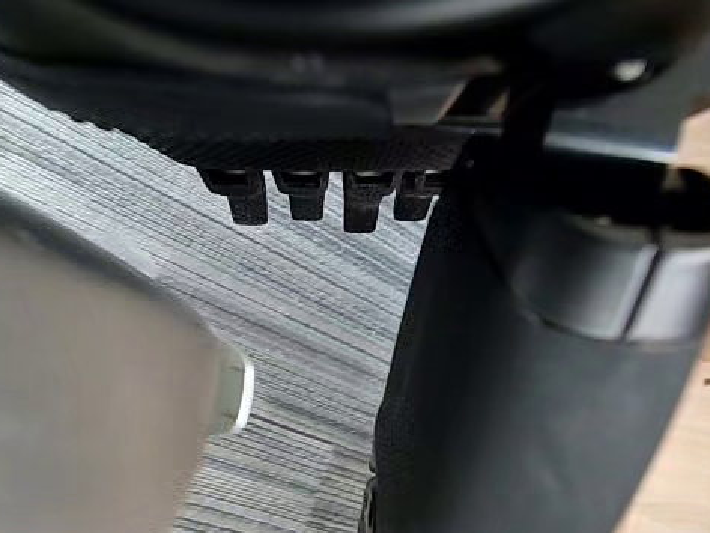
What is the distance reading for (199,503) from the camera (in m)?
0.466

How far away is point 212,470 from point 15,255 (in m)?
0.455

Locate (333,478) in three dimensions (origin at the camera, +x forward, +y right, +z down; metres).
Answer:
(0.542, -0.026, 0.262)

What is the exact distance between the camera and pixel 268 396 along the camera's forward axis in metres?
0.516

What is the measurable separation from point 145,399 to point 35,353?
0.030m

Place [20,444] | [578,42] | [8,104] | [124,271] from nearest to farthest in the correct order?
[578,42] < [20,444] < [124,271] < [8,104]

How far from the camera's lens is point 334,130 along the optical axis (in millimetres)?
63

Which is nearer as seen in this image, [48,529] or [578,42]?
[578,42]

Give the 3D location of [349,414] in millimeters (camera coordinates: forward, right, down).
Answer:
(563, -6, 189)

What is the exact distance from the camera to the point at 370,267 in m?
0.605

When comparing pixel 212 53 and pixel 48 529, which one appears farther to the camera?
pixel 48 529

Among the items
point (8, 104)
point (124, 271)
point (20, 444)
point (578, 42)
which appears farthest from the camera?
point (8, 104)

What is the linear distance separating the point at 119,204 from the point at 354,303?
29.4 centimetres

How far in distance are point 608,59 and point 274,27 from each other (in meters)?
0.034

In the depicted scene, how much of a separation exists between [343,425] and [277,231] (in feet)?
0.840

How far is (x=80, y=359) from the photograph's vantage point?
0.098 m

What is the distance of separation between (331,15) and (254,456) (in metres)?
0.528

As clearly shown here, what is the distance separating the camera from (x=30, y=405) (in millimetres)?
88

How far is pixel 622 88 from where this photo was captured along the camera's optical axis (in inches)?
1.95

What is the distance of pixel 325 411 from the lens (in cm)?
54.8

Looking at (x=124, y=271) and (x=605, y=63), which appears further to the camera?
(x=124, y=271)

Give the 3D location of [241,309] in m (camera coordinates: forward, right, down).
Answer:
(0.514, -0.131, 0.049)

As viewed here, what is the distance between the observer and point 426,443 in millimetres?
55
